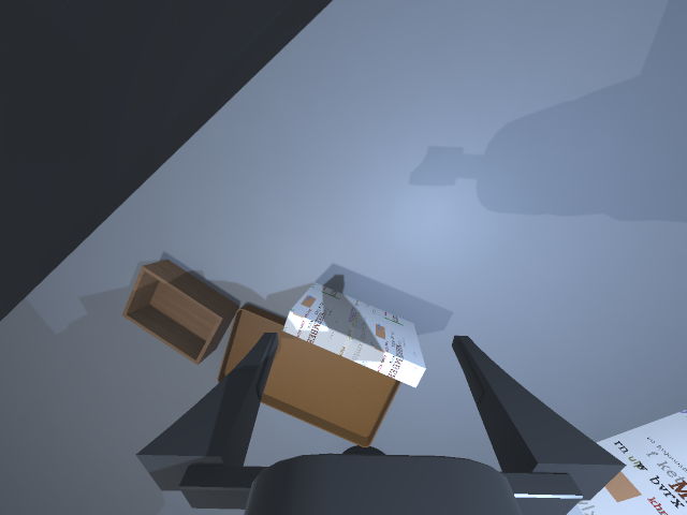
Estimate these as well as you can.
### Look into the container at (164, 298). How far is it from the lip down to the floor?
~3.8 cm.

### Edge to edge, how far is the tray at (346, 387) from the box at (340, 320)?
~4.6 cm.

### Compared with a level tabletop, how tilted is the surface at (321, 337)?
~0 degrees.

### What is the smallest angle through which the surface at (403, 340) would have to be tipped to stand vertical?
~0 degrees.

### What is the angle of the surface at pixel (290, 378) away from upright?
~90 degrees.

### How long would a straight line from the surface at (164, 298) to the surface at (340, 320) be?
~30.0 cm.

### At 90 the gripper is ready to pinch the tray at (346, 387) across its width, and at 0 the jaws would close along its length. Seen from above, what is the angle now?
~20 degrees.

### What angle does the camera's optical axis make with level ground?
~76 degrees.

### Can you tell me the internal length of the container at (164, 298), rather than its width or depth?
~12.2 cm.

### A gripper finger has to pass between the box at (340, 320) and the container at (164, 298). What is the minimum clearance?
~11.1 cm.

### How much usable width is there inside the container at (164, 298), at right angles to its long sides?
~7.9 cm.

